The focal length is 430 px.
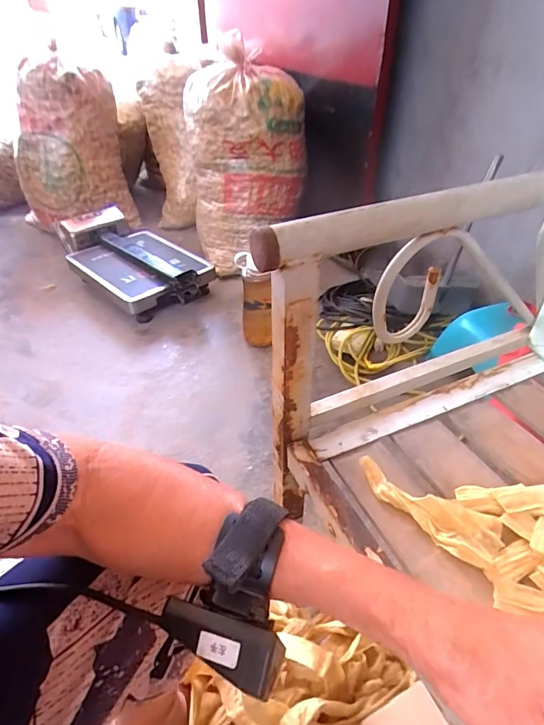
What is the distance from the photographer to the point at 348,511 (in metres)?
0.39

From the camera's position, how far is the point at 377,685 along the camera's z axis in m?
0.52

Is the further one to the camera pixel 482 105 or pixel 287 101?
pixel 287 101

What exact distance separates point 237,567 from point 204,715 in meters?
0.42

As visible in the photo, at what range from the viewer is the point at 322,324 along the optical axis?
1168 mm

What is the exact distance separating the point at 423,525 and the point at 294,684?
0.998 feet

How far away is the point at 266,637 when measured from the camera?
0.764 ft

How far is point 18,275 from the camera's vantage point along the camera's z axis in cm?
138.0

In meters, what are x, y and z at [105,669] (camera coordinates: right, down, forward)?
(-0.106, 0.196, 0.274)

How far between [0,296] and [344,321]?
103.1 cm

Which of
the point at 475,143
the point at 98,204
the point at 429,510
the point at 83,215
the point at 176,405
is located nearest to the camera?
the point at 429,510

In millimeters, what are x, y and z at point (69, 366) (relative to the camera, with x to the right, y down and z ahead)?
(-511, 11, 1085)

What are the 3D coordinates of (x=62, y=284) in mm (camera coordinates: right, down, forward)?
(-643, -241, 1318)

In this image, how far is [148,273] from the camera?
4.015 feet

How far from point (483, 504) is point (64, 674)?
13.54 inches

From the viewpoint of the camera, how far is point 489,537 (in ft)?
1.17

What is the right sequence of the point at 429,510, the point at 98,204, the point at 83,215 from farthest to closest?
the point at 98,204 → the point at 83,215 → the point at 429,510

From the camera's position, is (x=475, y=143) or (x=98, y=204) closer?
(x=475, y=143)

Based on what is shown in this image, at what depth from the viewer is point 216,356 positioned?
108.8 centimetres

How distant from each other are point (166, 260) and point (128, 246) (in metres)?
0.13

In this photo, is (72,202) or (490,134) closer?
(490,134)

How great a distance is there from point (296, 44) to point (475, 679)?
2.84m

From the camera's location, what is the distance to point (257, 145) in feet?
4.31
